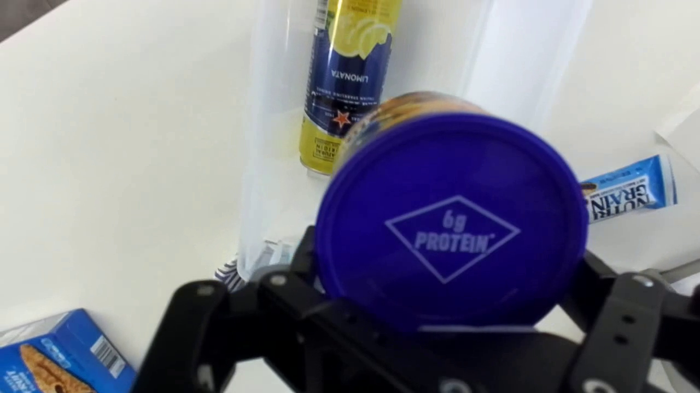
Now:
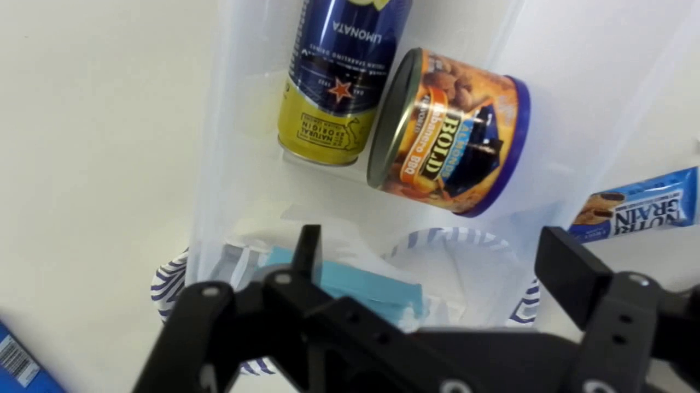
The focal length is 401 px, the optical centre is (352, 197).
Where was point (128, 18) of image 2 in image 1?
[186, 79]
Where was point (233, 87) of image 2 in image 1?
[265, 122]
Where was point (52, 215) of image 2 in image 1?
[133, 233]
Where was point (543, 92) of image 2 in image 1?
[512, 104]
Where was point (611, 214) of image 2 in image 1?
[587, 201]
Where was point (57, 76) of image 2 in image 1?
[136, 126]
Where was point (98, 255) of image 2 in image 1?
[168, 264]
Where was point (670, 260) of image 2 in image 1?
[654, 240]
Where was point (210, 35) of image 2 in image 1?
[245, 85]
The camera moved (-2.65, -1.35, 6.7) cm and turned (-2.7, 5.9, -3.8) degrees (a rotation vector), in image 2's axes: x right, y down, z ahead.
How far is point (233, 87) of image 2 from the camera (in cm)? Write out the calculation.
Same point in image 1: (265, 122)
Lens distortion: small
Corrected for the turn = (265, 122) rotated by (2.7, -5.9, 3.8) degrees = (226, 93)
Disparity in x = 226 - 233 = -7 px, too small to triangulate
Estimated depth ≈ 27.8 cm
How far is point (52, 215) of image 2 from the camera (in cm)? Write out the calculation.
Same point in image 1: (133, 233)
Lens distortion: small
Corrected for the turn = (133, 233) rotated by (2.7, -5.9, 3.8) degrees = (75, 199)
Disparity in x = 75 - 52 = 23 px
Pixels from centre = 75 - 352 = -277 px
Depth = (focal length × move right - pixels from centre × move ahead) / disparity = (401 × (-2.65) - (-277) × 6.7) / 23 = (-1062.65 - (-1855.9)) / 23 = 793.25 / 23 = 34.5 cm
